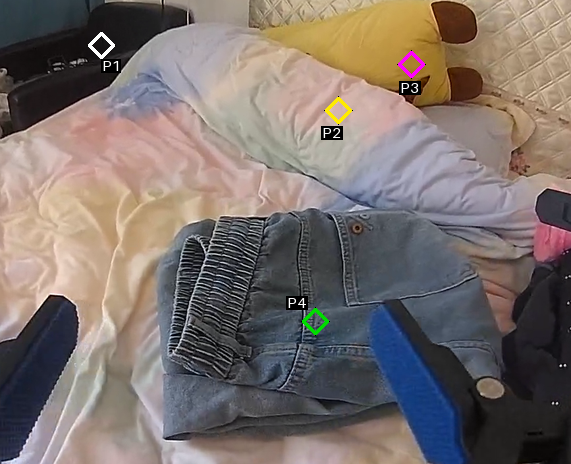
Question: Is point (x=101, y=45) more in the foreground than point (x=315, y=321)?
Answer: nope

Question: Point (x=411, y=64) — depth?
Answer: about 66.8 cm

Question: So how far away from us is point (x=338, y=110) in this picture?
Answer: about 63.4 cm

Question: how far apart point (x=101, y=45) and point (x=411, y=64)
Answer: about 138.4 cm

